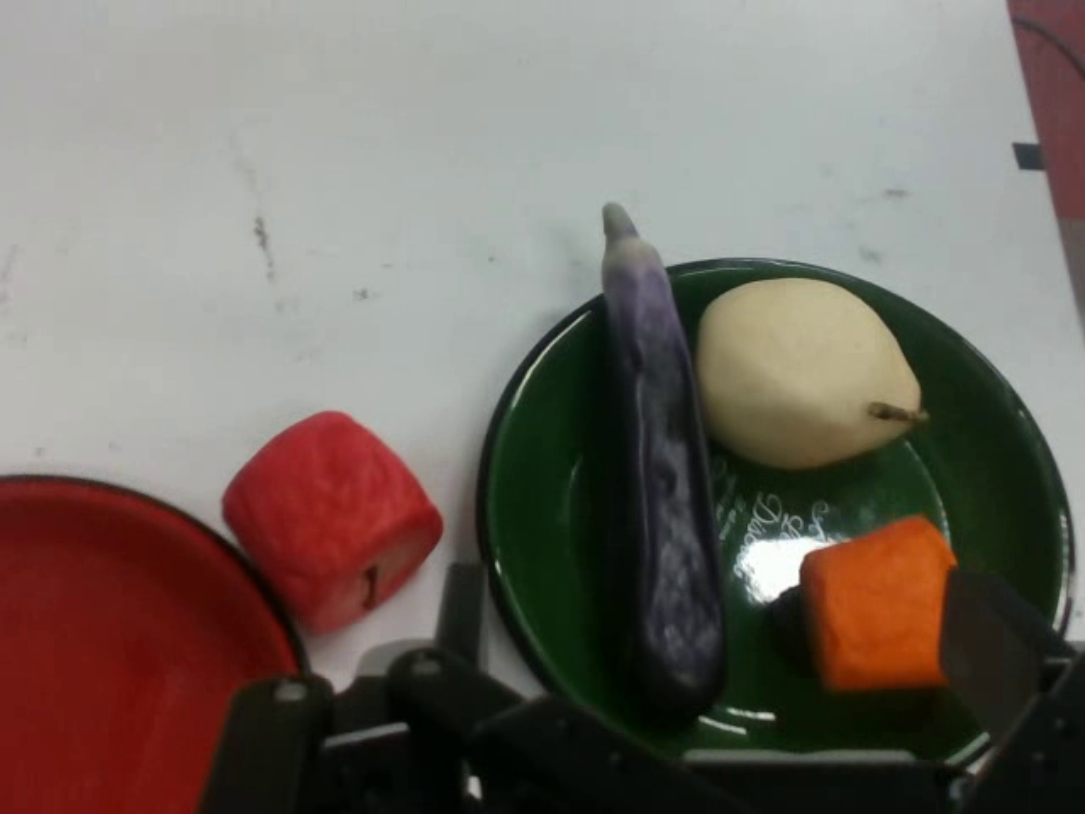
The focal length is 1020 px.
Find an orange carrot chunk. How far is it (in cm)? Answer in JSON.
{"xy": [873, 602], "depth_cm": 34.6}
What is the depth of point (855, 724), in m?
0.373
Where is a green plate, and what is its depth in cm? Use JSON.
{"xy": [1001, 424], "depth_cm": 41.0}
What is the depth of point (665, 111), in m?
0.524
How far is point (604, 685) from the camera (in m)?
0.374
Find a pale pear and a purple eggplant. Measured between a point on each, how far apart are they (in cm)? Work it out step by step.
Pale pear: at (799, 372), depth ≈ 38.0 cm
Purple eggplant: at (660, 492), depth ≈ 37.1 cm
Gap across the image ≈ 6.8 cm
Depth gap = 38.0 - 37.1 = 0.9 cm
Straight-line distance = sqrt(gap across the image^2 + depth gap^2) = sqrt(6.8^2 + 0.9^2) = 6.9 cm
